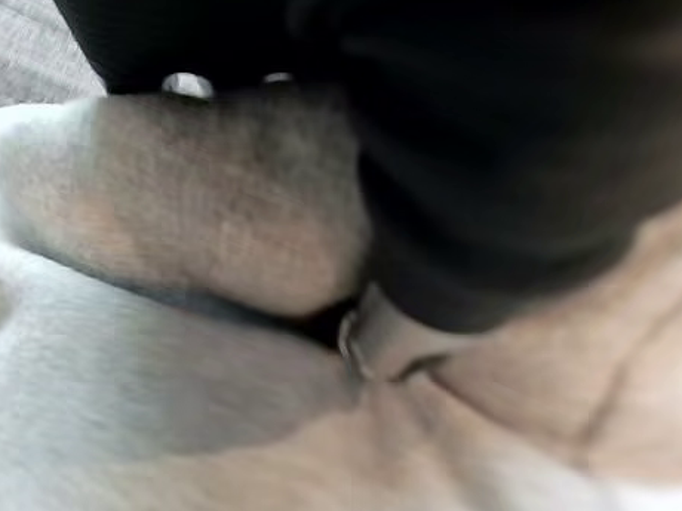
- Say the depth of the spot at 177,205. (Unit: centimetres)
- 8.2 cm
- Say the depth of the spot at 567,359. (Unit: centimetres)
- 9.2 cm
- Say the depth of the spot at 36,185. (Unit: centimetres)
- 8.6 cm
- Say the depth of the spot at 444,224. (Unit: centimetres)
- 6.7 cm
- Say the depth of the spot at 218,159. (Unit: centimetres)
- 8.0 cm
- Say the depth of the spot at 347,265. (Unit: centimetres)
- 8.3 cm
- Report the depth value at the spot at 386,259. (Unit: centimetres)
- 7.8 cm
